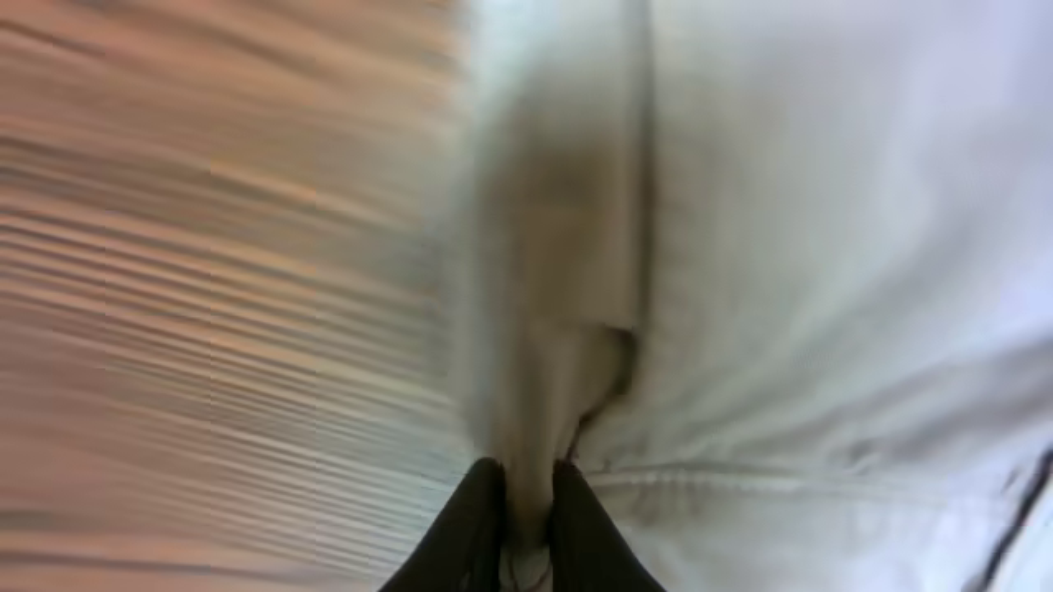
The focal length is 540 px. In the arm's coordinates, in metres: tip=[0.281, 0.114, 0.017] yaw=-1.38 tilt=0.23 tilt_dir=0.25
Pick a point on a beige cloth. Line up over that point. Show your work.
Beige cloth: pixel (846, 272)
Where the gripper would land: (523, 430)
Offset right in the picture ≈ 0.068 m
Offset up in the picture ≈ 0.036 m
Picture right, in the arm's axes = (cos(yaw), sin(yaw)) = (cos(-1.38), sin(-1.38)) = (0.190, -0.982)
Picture up, in the arm's axes = (-sin(yaw), cos(yaw)) = (0.982, 0.190)
Move = offset right × picture right + offset up × picture up = 0.068 × (0.190, -0.982) + 0.036 × (0.982, 0.190) = (0.048, -0.060) m
Target = tip + move = (0.281, 0.114) + (0.048, -0.060) = (0.329, 0.054) m
Distance to move = √(0.048² + (-0.060)²) = 0.077 m
Already lined up (within 0.02 m)? 0.077 ≥ 0.02, so no
